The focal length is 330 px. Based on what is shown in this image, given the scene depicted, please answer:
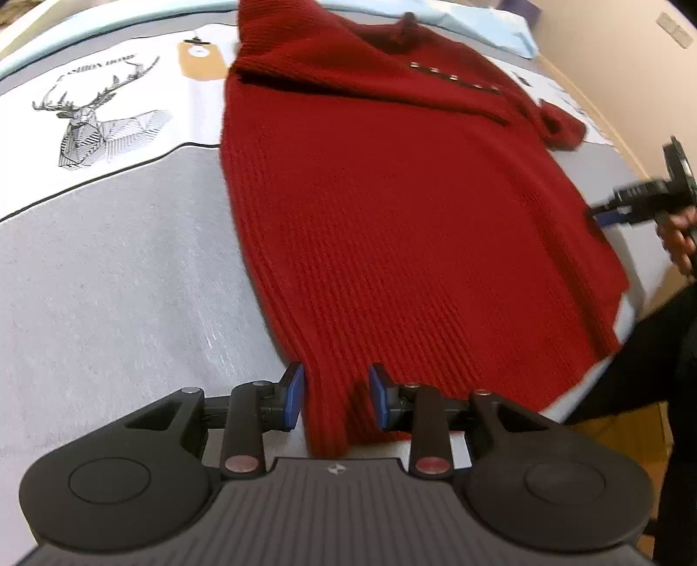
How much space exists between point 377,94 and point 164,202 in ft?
0.878

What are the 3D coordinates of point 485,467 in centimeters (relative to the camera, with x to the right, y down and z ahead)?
(3.0, 3.7, 5.6)

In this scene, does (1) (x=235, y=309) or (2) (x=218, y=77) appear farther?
(2) (x=218, y=77)

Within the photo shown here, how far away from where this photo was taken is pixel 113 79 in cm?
29.0

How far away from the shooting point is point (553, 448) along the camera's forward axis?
0.057 m

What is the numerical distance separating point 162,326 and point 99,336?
0.175 feet

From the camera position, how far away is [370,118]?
0.320m

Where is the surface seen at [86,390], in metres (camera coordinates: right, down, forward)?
(-0.179, 0.071, 0.170)

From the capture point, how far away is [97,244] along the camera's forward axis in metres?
0.212

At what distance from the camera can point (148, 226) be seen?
0.757 feet

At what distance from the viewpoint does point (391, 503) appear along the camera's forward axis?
0.161 feet

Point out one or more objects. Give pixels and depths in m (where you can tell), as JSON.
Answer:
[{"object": "beige wall", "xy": [610, 65]}, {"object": "printed deer drawing", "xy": [98, 126], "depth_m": 0.256}, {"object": "dark red knitted sweater", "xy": [392, 209]}]

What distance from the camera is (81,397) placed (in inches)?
6.56

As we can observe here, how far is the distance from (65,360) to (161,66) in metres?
0.390

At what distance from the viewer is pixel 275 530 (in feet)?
0.138

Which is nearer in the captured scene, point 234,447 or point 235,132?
point 234,447

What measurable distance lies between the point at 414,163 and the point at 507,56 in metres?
0.861

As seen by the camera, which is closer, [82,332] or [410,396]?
[410,396]
